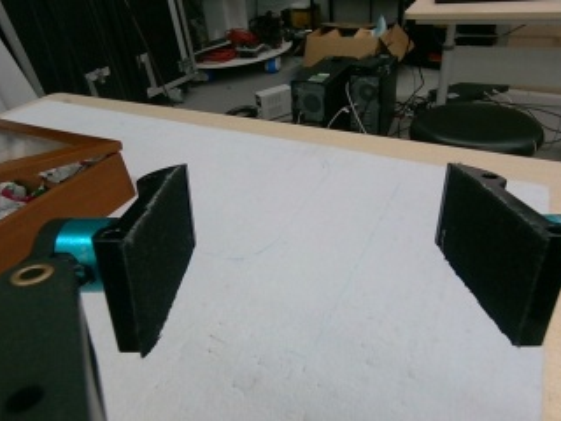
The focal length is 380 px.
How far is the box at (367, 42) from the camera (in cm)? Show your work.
Physical span ~ 71.9 cm
Edge pixels: (306, 46), (409, 40)
Apparent span = sqrt((409 - 306)**2 + (46 - 40)**2) = 103 px
Depth = focal length * physical span / apparent span = 380 * 71.9 / 103 = 265.3 cm
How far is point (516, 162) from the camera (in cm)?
40.5
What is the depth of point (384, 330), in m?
0.239
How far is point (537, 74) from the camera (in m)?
1.548
